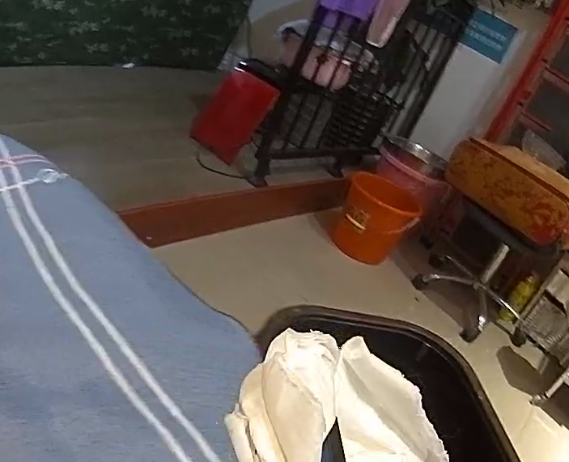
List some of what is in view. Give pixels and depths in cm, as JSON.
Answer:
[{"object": "crumpled white tissue", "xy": [319, 412], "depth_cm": 10.1}]

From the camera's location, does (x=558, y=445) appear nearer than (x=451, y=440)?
No

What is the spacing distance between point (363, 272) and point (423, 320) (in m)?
0.279

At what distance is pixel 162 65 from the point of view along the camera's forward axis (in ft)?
8.645

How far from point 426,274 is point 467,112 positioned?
0.866 m

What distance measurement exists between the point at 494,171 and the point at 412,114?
0.891m

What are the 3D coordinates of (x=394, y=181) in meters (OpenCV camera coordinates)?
(0.451, -0.211, 2.023)

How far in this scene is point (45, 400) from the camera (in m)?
0.199

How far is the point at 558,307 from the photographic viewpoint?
1.701 metres

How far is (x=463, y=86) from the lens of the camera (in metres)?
2.183

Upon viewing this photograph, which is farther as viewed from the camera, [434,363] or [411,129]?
[411,129]

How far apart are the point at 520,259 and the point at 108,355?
184.3cm

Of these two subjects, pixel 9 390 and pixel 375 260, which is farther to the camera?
pixel 375 260

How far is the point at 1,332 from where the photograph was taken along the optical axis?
0.742 feet

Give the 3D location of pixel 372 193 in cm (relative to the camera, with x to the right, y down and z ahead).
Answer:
(33.8, -14.8, 190.5)

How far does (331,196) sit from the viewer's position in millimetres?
2068

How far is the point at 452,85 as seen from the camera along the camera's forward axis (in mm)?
2218

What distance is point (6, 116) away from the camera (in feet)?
5.089
